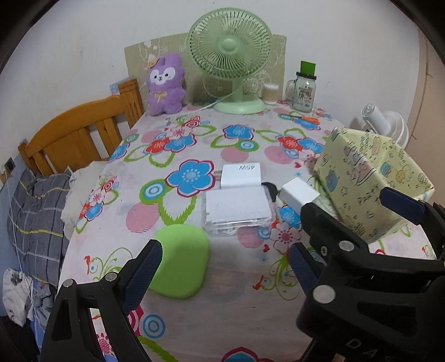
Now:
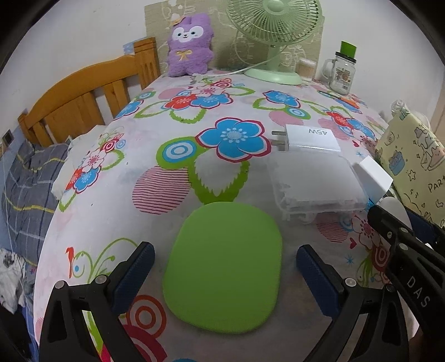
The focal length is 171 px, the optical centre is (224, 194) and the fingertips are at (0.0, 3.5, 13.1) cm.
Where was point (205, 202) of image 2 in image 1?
[167, 225]
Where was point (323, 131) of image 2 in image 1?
[251, 165]
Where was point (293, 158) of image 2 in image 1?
[219, 193]
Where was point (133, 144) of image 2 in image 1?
[124, 186]
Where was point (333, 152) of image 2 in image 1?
[254, 183]
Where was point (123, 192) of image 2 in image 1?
[119, 220]
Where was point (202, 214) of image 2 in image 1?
[163, 232]
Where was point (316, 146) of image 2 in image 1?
[241, 180]
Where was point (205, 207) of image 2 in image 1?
[167, 228]
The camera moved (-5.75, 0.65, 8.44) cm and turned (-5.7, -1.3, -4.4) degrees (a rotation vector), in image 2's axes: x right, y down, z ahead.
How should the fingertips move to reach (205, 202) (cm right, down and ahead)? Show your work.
Match in image 1: (167, 225)
Lens distortion: too large to triangulate
Depth ≈ 13.6 cm
Right of the camera = (x - centre x) · depth / focal length = (205 - 224) · 13.6 / 171 = -1.5 cm
Down from the camera = (y - centre y) · depth / focal length = (202 - 194) · 13.6 / 171 = 0.6 cm
From the fingertips = (right, down, depth) - fingertips = (-1.5, 0.6, 13.6) - (0.0, 3.5, 13.1) = (-1.5, -2.9, 0.5) cm
Between the fingers? no
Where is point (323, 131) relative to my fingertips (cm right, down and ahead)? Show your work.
Match in image 1: (251, 165)
Lens distortion: too large to triangulate
Depth ≈ 15.4 cm
Right of the camera ≈ 10.7 cm
Down from the camera ≈ -6.9 cm
From the fingertips = (right, down, depth) - fingertips = (10.7, -6.9, 15.4) - (0.0, 3.5, 13.1) = (10.7, -10.4, 2.3) cm
Between the fingers? no
